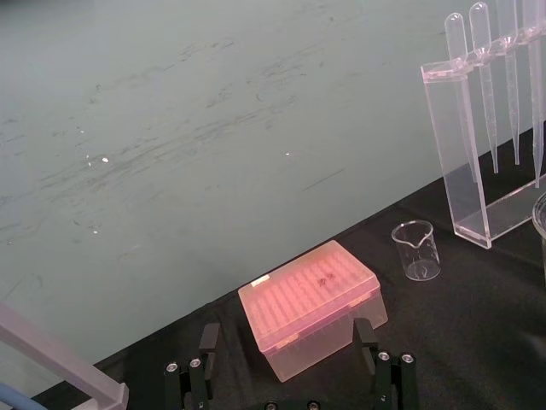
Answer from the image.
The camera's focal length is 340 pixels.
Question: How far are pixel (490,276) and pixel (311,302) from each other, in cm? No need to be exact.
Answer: 16 centimetres

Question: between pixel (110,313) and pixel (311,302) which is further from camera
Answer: pixel (110,313)

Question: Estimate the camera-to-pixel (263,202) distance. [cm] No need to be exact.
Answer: 68 centimetres

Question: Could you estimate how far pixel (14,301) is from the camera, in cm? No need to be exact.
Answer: 60 centimetres

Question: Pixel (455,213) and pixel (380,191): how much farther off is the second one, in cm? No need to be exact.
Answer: 41 centimetres

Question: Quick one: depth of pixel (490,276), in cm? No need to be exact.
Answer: 30 centimetres

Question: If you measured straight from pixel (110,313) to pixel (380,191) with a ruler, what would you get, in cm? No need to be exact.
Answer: 62 centimetres

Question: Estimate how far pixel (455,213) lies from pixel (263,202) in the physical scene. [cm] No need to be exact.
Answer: 40 centimetres

